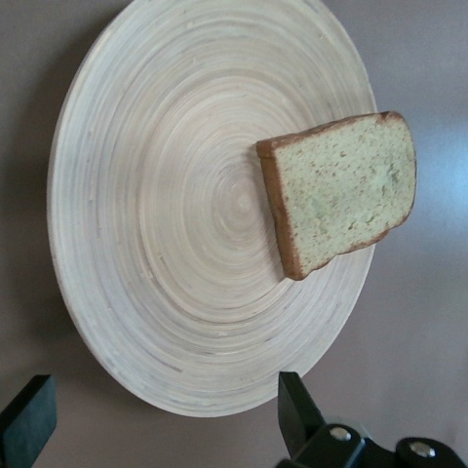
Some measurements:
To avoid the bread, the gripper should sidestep left.
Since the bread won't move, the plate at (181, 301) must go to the right in the image to meet it.
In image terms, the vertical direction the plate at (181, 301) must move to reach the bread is up.
